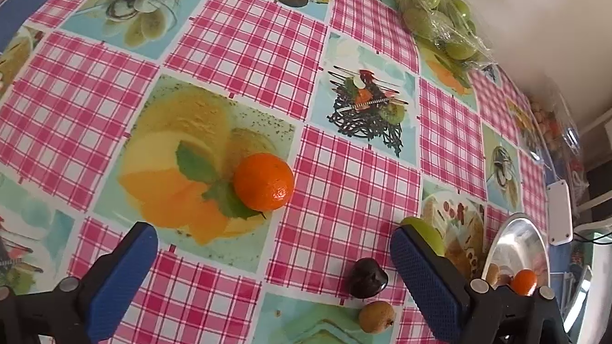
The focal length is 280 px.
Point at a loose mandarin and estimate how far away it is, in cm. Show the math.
Pixel: (264, 182)
Edge pixels: (232, 182), (294, 182)
Apparent size = 294 − 232 = 62 px
Actual size ≈ 3.8 cm
Distance = focal length × actual size ÷ apparent size = 280 × 3.8 ÷ 62 = 17.2 cm
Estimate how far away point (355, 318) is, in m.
0.168
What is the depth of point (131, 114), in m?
0.181
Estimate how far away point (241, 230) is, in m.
0.174
